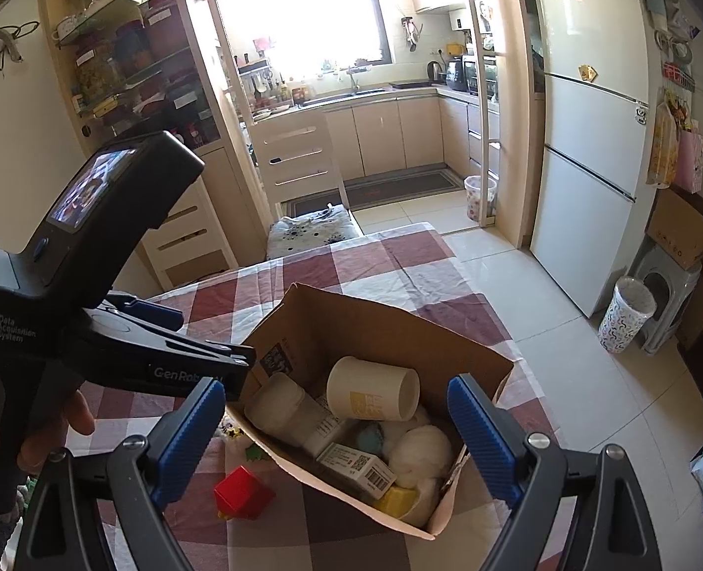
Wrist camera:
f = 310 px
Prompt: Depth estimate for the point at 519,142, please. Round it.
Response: Around 50 inches.

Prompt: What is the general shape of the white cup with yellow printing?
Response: The cup has a roughly cylindrical shape.

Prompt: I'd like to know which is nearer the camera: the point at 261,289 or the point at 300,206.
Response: The point at 261,289.

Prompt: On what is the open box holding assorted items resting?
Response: The open box is resting on a table covered with a checked tablecloth.

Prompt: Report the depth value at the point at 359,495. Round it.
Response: Around 10 inches.

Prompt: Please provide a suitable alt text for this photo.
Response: A hand-held gripper is positioned over a table in a home, with a kitchen visible in the background.

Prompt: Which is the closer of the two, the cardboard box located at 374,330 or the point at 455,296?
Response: The cardboard box located at 374,330.

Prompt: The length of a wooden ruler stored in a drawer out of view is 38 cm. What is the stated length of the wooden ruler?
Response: The stated length of the wooden ruler is 38 cm.

